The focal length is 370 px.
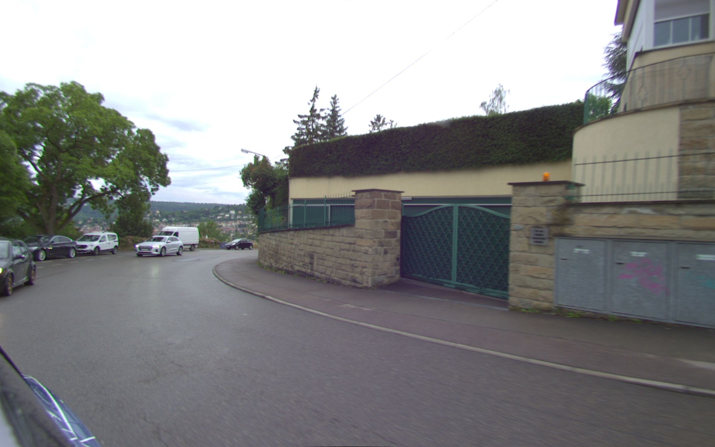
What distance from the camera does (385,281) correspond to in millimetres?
10472

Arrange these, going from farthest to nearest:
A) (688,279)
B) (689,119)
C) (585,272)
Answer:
(689,119) → (585,272) → (688,279)

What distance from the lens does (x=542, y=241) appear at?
6.78 m

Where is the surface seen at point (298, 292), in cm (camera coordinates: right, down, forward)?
(-165, 209, 1141)

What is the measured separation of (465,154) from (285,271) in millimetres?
8203

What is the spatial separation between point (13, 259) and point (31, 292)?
4.53 feet

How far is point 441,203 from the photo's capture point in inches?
546

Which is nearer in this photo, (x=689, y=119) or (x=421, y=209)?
(x=689, y=119)

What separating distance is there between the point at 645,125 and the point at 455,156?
5723 millimetres

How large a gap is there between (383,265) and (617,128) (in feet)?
21.3

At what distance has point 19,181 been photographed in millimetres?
19559

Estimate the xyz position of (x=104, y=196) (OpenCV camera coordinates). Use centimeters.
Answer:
(-2423, -249, 3642)

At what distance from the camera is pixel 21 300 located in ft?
32.7

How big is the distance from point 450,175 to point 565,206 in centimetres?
718

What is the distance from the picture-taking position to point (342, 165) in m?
16.5

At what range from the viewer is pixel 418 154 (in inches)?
557

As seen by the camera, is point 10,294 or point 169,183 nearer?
point 10,294

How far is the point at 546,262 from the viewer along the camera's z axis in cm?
676

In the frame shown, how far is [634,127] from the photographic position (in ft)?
27.4

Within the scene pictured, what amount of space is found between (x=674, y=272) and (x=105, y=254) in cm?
3448

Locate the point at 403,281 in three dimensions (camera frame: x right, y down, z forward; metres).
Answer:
(1.50, 1.67, 10.85)

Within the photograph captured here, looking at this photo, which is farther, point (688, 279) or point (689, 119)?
point (689, 119)

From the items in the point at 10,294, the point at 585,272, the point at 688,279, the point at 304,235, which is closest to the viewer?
the point at 688,279
